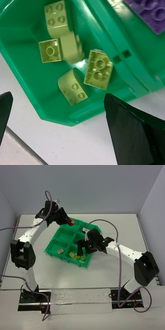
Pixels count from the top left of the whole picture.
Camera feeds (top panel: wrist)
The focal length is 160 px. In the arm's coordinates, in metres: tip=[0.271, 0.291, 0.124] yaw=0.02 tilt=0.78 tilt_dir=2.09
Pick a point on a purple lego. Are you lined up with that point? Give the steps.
Purple lego: pixel (152, 3)
Spot straight below the gripper: (86, 78)
Offset right in the image ≈ 0.074 m
Offset up in the image ≈ 0.090 m
Image right, in the arm's axes = (cos(yaw), sin(yaw)) = (cos(0.02), sin(0.02)) = (1.000, 0.020)
Image up, in the arm's axes = (-sin(yaw), cos(yaw)) = (-0.020, 1.000)
Move = offset right × image right + offset up × image up = 0.074 × (1.000, 0.020) + 0.090 × (-0.020, 1.000) = (0.072, 0.091) m
Goal = tip + move = (0.271, 0.291) + (0.072, 0.091) = (0.343, 0.382) m
Distance to move = √(0.072² + 0.091²) = 0.116 m
Lined up (within 0.02 m)? 0.116 ≥ 0.02, so no
